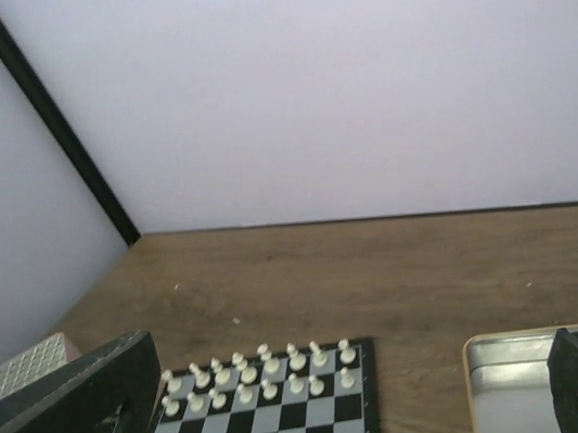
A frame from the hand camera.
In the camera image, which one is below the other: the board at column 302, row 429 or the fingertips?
the board at column 302, row 429
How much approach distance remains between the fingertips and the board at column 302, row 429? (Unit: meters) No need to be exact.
0.24 meters
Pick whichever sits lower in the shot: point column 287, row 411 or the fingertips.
point column 287, row 411
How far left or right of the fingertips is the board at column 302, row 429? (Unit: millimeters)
left by 51 millimeters
